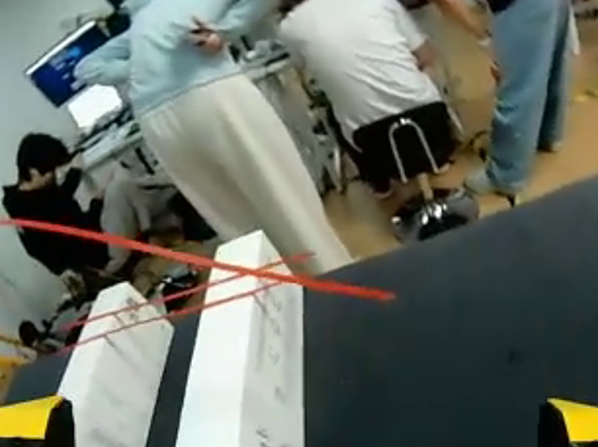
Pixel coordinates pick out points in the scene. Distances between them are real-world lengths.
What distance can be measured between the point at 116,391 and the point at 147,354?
84 mm

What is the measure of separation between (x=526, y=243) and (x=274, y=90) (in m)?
1.66

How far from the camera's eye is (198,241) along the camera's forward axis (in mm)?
1632

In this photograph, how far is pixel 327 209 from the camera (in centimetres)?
211.9

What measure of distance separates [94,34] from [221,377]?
2.39 metres

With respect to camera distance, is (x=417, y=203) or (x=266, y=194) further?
(x=417, y=203)

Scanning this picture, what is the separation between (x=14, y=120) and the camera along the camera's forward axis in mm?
2659

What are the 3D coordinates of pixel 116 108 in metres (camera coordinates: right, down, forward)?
(-1.158, -0.731, 2.362)

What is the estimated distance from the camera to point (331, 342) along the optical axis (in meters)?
0.44

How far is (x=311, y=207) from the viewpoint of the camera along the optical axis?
3.542 ft

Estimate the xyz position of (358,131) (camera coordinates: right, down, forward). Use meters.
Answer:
(0.184, -0.286, 1.252)

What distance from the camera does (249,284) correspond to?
40.6 cm

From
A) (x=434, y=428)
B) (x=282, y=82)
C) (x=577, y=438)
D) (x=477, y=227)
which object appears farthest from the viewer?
(x=282, y=82)

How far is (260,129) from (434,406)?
769 mm

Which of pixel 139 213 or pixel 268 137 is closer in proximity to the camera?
pixel 268 137

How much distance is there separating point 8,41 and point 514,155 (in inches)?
152.51

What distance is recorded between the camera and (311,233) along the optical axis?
3.560 ft

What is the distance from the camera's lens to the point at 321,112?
2.38 metres

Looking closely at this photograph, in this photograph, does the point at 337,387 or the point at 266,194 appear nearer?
the point at 337,387

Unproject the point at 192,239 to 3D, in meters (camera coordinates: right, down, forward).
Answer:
(-0.431, 0.062, 1.630)

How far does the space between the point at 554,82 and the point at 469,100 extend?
35.96 inches

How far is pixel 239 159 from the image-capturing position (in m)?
0.96

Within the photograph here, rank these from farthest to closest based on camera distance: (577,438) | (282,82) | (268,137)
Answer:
1. (282,82)
2. (268,137)
3. (577,438)
